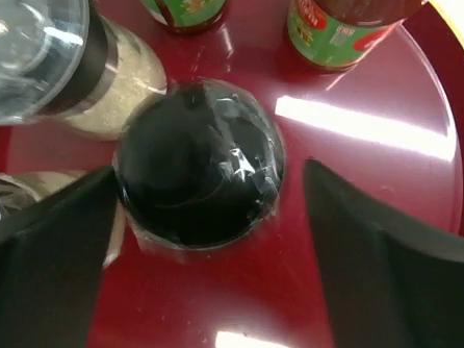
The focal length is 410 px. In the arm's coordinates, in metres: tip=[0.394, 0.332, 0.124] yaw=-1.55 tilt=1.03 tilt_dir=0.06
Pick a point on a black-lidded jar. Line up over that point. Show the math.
Black-lidded jar: pixel (198, 164)
Where the gripper would land: (209, 172)
Offset right in the picture ≈ -0.001 m
Offset up in the picture ≈ 0.002 m
Picture right, in the arm's axes = (cos(yaw), sin(yaw)) = (cos(-1.55), sin(-1.55)) = (0.021, -1.000)
Picture up, in the arm's axes = (-sin(yaw), cos(yaw)) = (1.000, 0.021)
Move = offset right * picture right + offset up * picture up = -0.001 * (0.021, -1.000) + 0.002 * (1.000, 0.021) = (0.002, 0.001) m
Goal = tip + move = (0.394, 0.332) + (0.002, 0.001) = (0.396, 0.333) m
Distance to move = sqrt(0.002^2 + 0.001^2) = 0.002 m
Lined up already (within 0.02 m)? 0.002 < 0.02, so yes
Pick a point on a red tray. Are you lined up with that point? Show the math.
Red tray: pixel (410, 168)
Where the gripper would land: (209, 172)
Offset right in the picture ≈ 0.106 m
Offset up in the picture ≈ 0.003 m
Picture right, in the arm's axes = (cos(yaw), sin(yaw)) = (cos(-1.55), sin(-1.55)) = (0.021, -1.000)
Picture up, in the arm's axes = (-sin(yaw), cos(yaw)) = (1.000, 0.021)
Move = offset right * picture right + offset up * picture up = 0.106 * (0.021, -1.000) + 0.003 * (1.000, 0.021) = (0.005, -0.106) m
Goal = tip + move = (0.394, 0.332) + (0.005, -0.106) = (0.399, 0.226) m
Distance to move = sqrt(0.005^2 + (-0.106)^2) = 0.106 m
Lined up (within 0.02 m)? 0.106 >= 0.02, so no
